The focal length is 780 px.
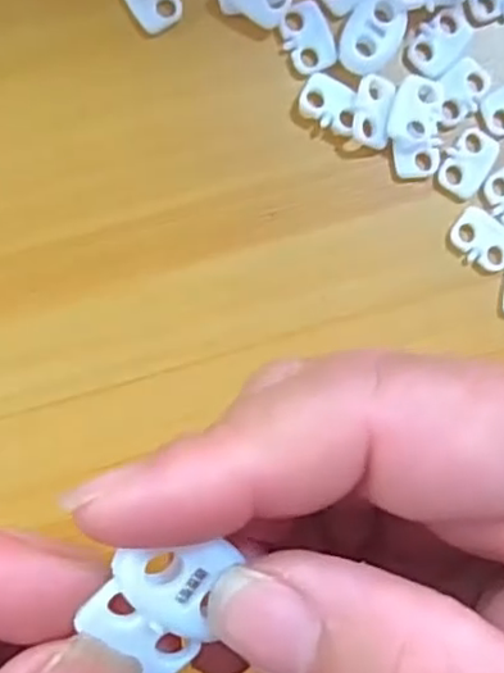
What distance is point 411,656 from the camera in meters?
0.092

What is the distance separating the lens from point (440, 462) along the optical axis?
9.5 centimetres

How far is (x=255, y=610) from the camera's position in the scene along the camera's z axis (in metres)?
0.103

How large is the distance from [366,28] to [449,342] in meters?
0.086

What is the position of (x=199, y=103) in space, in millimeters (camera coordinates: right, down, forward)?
(-14, -62, 213)

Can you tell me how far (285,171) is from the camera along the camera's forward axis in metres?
0.215

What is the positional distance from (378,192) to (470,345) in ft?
0.162

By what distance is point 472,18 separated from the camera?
0.222 m

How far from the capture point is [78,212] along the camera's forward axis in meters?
0.207

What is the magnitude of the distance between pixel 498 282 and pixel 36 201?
128mm

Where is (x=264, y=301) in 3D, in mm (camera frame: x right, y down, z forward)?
(3, -9, 213)

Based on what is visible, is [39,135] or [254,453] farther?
[39,135]

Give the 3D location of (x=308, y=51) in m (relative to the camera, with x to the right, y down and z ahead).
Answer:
(0.015, -0.076, 0.216)

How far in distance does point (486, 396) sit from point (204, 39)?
150 mm

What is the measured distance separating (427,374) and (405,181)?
0.427ft

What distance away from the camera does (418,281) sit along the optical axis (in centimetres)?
22.0

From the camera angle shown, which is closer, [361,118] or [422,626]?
[422,626]

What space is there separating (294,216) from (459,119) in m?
0.053

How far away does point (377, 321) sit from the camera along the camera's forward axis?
0.217m

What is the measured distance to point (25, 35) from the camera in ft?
0.681
